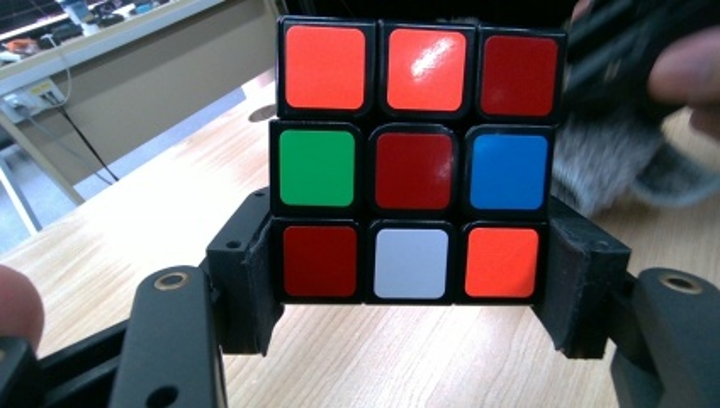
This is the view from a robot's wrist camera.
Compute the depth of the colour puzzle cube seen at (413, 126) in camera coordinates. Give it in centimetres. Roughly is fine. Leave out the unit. 8
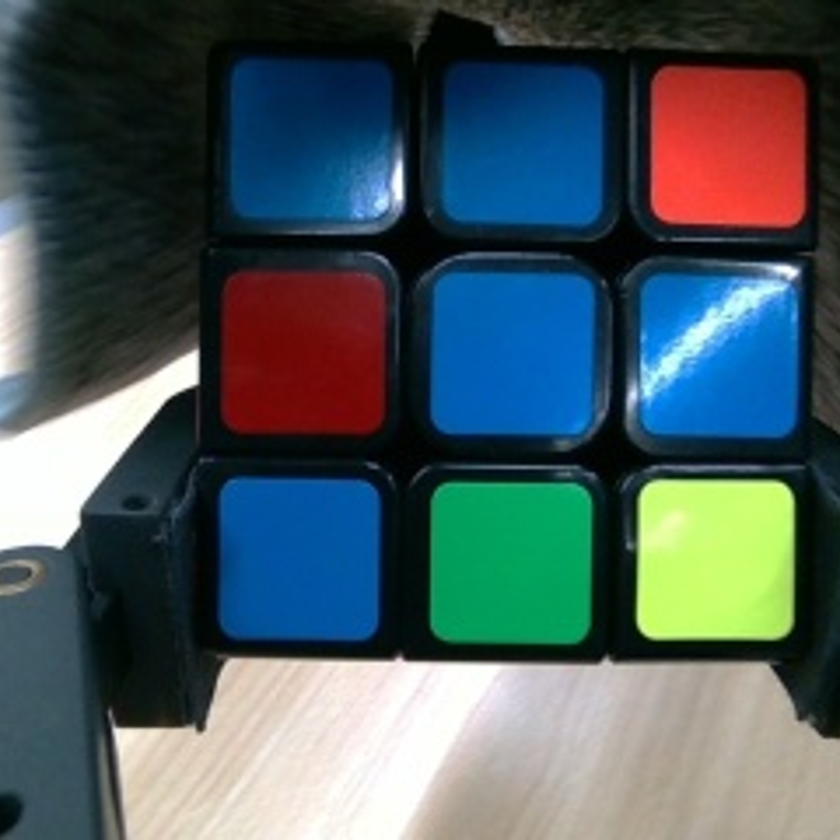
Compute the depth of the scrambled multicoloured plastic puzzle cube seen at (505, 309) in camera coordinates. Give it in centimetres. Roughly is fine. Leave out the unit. 8
